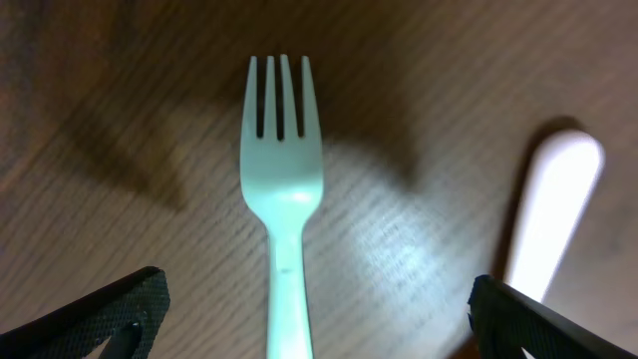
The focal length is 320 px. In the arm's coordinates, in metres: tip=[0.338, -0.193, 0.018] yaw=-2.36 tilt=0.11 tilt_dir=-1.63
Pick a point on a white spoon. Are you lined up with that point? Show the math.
White spoon: pixel (568, 160)
Spot straight below the gripper: (309, 244)
Gap right in the picture ~ 0.088 m
Gap up in the picture ~ 0.034 m
Picture right, in the arm's axes = (cos(yaw), sin(yaw)) = (cos(-2.36), sin(-2.36)) = (-0.710, -0.704)
Picture up, in the arm's axes = (-sin(yaw), cos(yaw)) = (0.704, -0.710)
Move = gap right * picture right + gap up * picture up = 0.088 * (-0.710, -0.704) + 0.034 * (0.704, -0.710) = (-0.039, -0.086) m
Target = tip + move = (0.338, -0.193) + (-0.039, -0.086) = (0.299, -0.279) m
Distance to move = sqrt((-0.039)**2 + (-0.086)**2) = 0.094 m
Lined up (within 0.02 m)? 0.094 >= 0.02, so no
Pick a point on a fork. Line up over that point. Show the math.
Fork: pixel (280, 163)
Spot straight below the gripper: (309, 244)
Gap right in the picture ~ -0.010 m
Gap up in the picture ~ 0.035 m
Picture right, in the arm's axes = (cos(yaw), sin(yaw)) = (cos(-2.36), sin(-2.36)) = (-0.710, -0.704)
Picture up, in the arm's axes = (-sin(yaw), cos(yaw)) = (0.704, -0.710)
Move = gap right * picture right + gap up * picture up = -0.010 * (-0.710, -0.704) + 0.035 * (0.704, -0.710) = (0.032, -0.018) m
Target = tip + move = (0.338, -0.193) + (0.032, -0.018) = (0.370, -0.211) m
Distance to move = sqrt(0.032**2 + (-0.018)**2) = 0.037 m
Lined up to begin with (within 0.02 m)? 0.037 >= 0.02, so no
